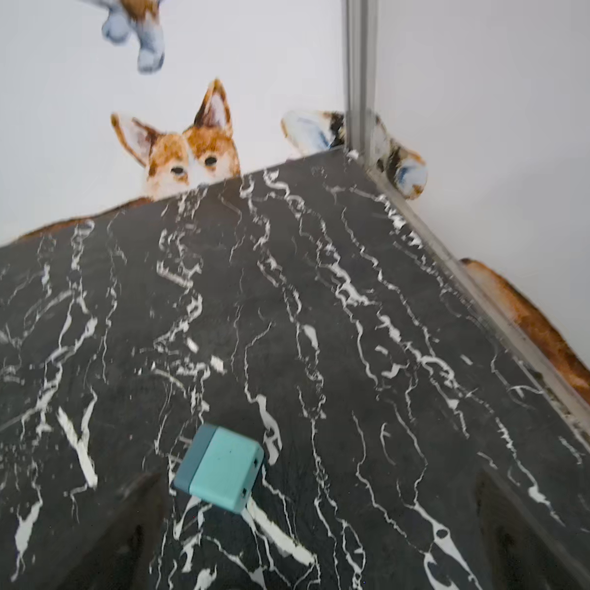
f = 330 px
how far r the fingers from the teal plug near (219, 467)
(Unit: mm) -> 155
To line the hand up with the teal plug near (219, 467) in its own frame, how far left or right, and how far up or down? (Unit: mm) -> 69 to the left and 106 down
